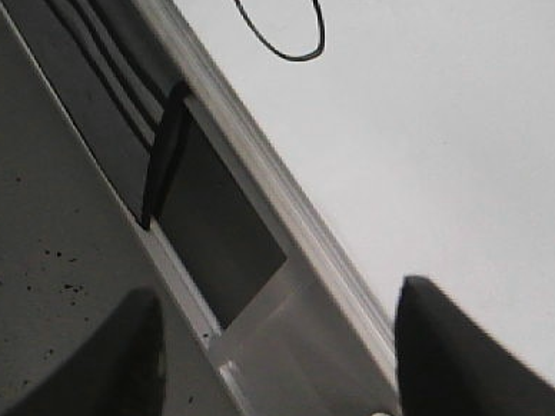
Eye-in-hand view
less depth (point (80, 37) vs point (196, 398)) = point (80, 37)
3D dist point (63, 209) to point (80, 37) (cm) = 62.0
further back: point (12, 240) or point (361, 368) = point (12, 240)
